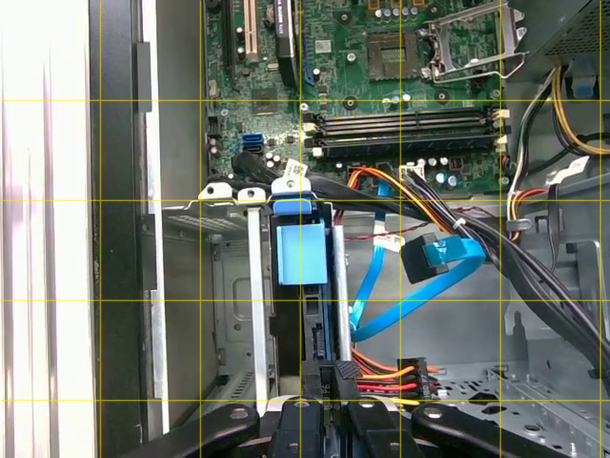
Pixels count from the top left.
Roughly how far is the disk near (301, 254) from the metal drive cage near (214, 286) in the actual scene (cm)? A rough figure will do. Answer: 18
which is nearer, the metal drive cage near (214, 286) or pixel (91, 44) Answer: pixel (91, 44)
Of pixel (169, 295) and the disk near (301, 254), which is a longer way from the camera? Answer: pixel (169, 295)
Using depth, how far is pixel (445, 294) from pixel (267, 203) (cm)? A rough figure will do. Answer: 21
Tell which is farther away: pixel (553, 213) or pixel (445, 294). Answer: pixel (445, 294)
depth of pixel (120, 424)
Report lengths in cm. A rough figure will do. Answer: 15
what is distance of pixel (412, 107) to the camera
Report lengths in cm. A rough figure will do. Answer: 31
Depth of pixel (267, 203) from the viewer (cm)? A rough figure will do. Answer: 17
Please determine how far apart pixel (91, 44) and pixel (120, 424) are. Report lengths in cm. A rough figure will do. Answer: 16
